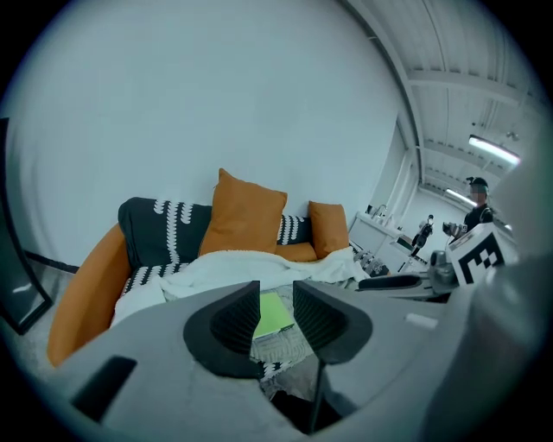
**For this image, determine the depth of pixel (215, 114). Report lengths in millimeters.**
459 millimeters

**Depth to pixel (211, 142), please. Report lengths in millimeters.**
508 millimeters

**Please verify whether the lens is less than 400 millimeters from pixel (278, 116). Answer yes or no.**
no

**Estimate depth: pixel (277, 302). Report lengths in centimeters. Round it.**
48 centimeters

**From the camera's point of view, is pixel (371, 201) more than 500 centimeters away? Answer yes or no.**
no

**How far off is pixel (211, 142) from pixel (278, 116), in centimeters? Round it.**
38 centimeters

